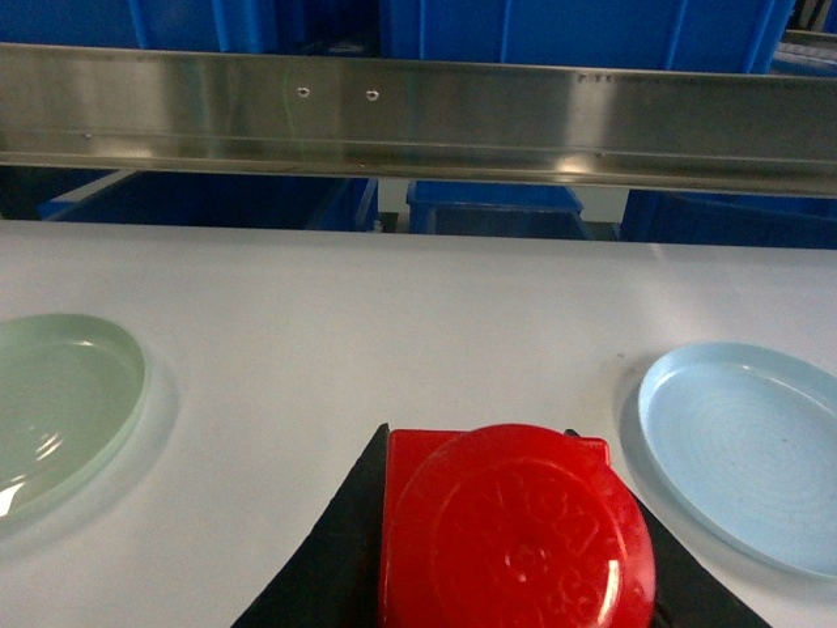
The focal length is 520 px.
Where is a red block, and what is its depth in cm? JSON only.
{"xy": [512, 537], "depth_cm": 6.1}
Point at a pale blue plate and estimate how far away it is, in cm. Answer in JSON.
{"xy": [746, 444], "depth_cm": 35.7}
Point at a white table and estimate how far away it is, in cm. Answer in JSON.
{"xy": [392, 314], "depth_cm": 45.9}
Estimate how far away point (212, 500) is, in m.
0.317
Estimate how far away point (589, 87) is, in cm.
39.9
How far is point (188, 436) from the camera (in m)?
0.350
